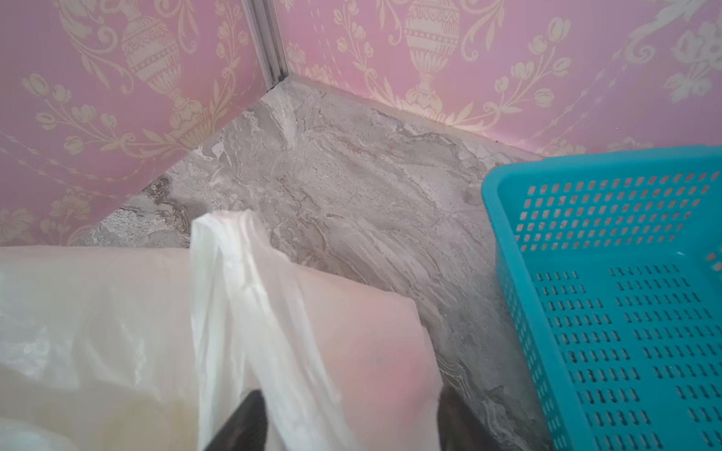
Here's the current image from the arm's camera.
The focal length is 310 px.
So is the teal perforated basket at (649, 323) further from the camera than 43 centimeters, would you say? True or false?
False
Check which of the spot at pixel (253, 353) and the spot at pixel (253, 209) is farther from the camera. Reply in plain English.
In terms of distance to the camera, between the spot at pixel (253, 353) and the spot at pixel (253, 209) the larger belongs to the spot at pixel (253, 209).
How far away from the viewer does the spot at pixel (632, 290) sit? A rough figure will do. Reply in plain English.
Along the camera's viewing axis, the spot at pixel (632, 290) is 32 centimeters out.
